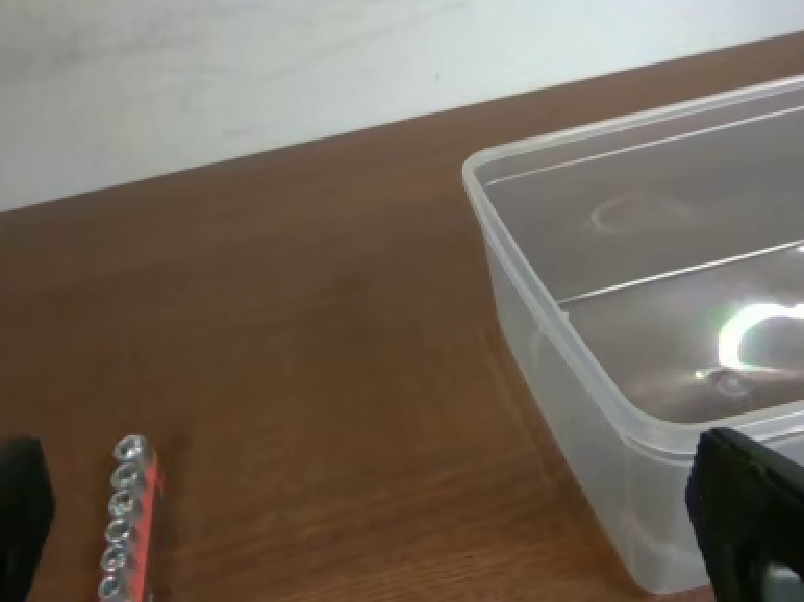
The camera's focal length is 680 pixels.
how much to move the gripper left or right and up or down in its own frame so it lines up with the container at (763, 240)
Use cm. Right 22 centimetres, then down 10 centimetres
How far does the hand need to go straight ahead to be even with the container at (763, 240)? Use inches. 10 inches
